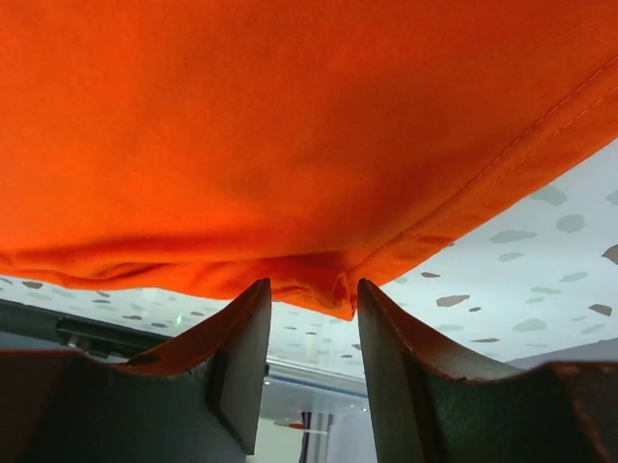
Depth of the spot at (351, 364) from the viewer? Give it in cm. -> 35.4 cm or so.
Depth of the spot at (558, 224) from the viewer? Give it in cm. -> 13.5 cm or so.
Depth of the spot at (329, 432) from the viewer? Give it in cm. -> 63.4 cm or so.
Depth of the spot at (554, 332) from the viewer? Give it in cm. -> 22.4 cm or so.
